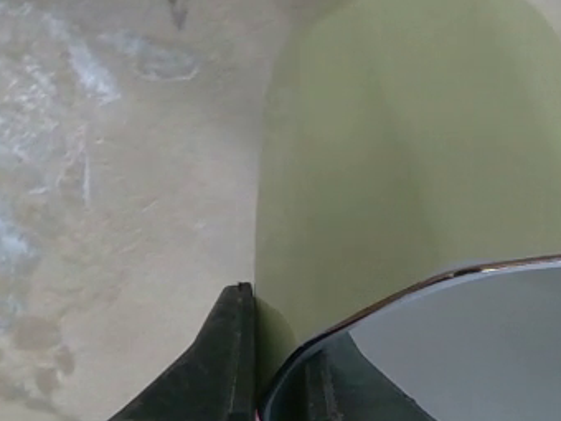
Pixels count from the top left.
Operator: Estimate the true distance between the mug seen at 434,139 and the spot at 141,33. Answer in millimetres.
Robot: 136 millimetres.
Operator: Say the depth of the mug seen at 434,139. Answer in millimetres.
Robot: 116 millimetres.
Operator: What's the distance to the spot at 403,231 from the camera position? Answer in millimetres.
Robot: 106 millimetres.
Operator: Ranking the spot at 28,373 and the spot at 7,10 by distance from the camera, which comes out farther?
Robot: The spot at 28,373.
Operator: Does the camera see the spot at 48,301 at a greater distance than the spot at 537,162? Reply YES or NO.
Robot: YES.
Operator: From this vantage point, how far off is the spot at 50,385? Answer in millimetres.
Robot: 295 millimetres.
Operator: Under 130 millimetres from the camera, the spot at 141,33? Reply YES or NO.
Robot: NO.
